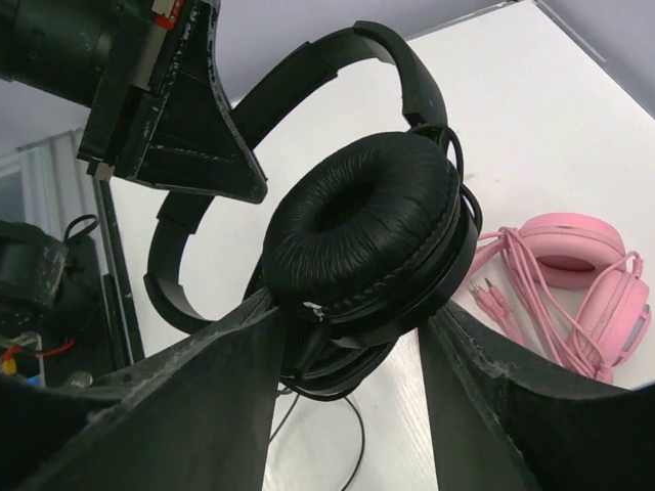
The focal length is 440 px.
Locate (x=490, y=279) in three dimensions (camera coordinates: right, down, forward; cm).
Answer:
(18.1, 3.8, 47.6)

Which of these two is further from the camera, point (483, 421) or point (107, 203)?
point (107, 203)

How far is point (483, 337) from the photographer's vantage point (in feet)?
0.322

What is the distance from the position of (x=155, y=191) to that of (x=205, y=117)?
406mm

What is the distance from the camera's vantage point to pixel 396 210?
116 millimetres

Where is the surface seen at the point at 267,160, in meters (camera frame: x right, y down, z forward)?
(-0.078, -0.114, 0.595)

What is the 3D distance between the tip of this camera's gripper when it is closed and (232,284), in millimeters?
385

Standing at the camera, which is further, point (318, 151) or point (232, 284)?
point (318, 151)

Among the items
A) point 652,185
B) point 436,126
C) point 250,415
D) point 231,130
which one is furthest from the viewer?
point 652,185

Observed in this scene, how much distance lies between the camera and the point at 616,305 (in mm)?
349

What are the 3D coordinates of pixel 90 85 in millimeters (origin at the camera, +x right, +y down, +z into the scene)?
(-101, -69, 195)

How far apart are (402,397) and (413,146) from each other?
0.358 meters

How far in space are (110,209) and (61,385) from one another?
0.728ft

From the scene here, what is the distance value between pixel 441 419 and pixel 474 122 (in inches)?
21.53

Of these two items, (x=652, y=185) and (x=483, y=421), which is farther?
(x=652, y=185)

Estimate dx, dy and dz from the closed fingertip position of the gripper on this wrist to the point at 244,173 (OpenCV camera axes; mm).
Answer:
(-55, -59, 106)

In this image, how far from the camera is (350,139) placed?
594 mm

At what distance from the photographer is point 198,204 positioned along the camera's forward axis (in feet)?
0.832

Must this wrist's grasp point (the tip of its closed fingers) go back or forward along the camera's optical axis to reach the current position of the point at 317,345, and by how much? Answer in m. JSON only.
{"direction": "back", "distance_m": 0.026}

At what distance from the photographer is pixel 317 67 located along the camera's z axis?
225mm

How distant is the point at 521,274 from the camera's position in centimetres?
41.1

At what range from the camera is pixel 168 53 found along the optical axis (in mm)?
190

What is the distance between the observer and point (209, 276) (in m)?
0.524

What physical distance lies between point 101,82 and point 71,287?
1.176ft

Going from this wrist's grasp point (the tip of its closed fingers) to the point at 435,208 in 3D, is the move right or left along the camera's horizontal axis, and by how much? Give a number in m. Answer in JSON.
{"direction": "right", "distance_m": 0.020}

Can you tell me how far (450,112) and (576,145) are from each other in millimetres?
169

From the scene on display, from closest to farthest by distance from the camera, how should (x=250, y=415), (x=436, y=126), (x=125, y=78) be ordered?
(x=250, y=415) → (x=436, y=126) → (x=125, y=78)
